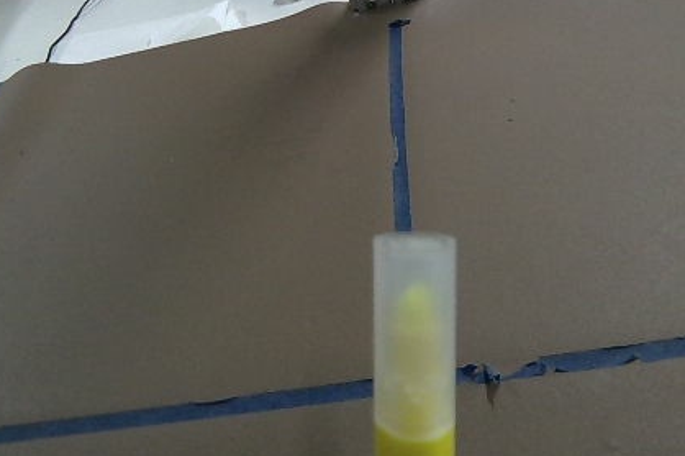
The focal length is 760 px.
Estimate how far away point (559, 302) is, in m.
0.369
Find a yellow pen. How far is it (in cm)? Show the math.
Position in the image: (413, 261)
Edge pixels: (374, 374), (454, 374)
Size in the image = 454 - 374 = 80 px
Physical size ≈ 1.5 cm
Depth = focal length × physical size / size in the image = 760 × 1.5 / 80 = 14.2 cm
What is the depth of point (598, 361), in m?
0.339
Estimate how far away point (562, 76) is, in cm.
51.7
